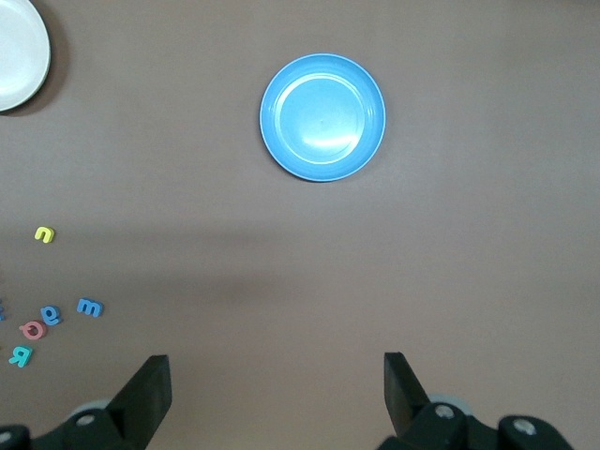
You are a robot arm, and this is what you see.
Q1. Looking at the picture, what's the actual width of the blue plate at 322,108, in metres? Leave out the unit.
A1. 0.196

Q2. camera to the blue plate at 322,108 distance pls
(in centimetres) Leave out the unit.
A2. 58.6

